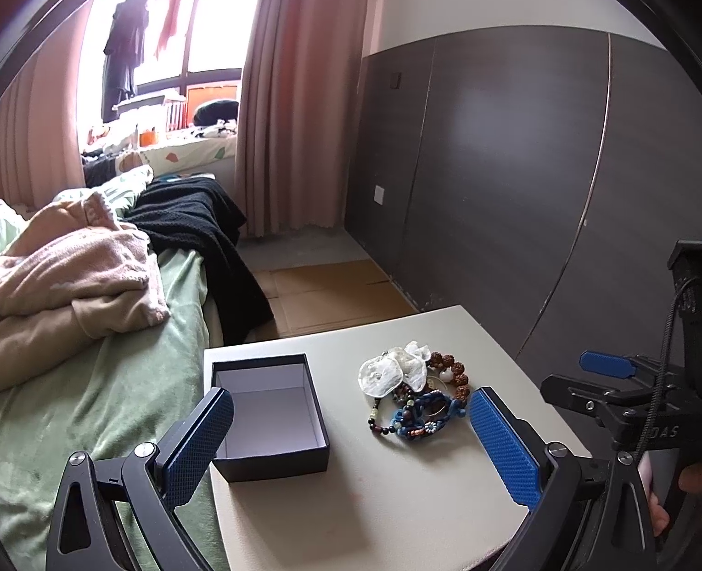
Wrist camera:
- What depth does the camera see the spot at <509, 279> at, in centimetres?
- 74.8 cm or so.
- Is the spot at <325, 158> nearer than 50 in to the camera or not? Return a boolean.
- False
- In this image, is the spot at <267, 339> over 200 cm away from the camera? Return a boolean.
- False
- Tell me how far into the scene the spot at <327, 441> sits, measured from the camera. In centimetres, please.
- It's 21.0 cm away.
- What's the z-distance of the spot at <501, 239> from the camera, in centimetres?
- About 76.1 cm from the camera.
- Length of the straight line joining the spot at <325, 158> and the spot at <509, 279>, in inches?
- ~47.6 in
